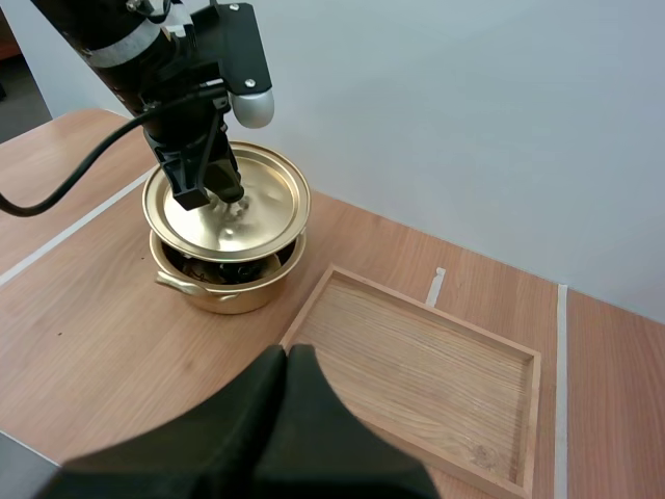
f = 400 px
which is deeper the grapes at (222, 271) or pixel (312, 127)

pixel (312, 127)

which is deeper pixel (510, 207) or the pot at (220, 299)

pixel (510, 207)

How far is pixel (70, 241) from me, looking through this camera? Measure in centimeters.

48.7 centimeters

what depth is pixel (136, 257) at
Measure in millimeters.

485 millimeters

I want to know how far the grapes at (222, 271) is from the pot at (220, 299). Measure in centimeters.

2.8 centimeters

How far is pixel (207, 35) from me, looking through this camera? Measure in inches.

10.5 inches

